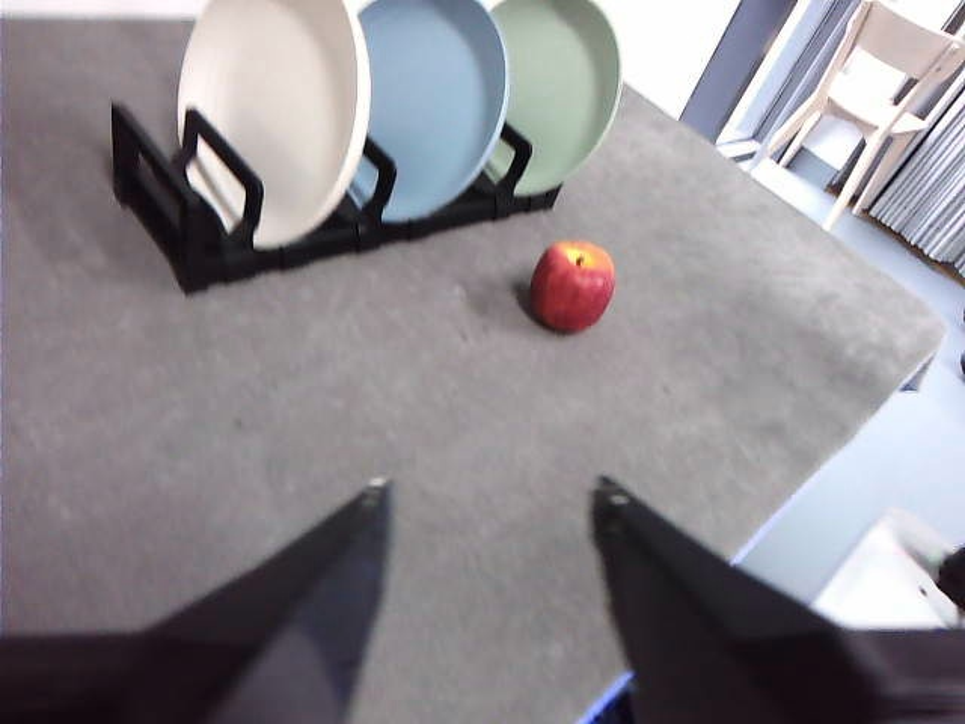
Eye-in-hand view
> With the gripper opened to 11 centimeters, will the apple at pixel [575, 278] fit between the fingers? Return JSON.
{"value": true}
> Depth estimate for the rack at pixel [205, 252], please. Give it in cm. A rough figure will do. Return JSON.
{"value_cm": 49}
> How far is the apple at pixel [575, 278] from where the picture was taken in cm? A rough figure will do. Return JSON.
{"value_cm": 57}
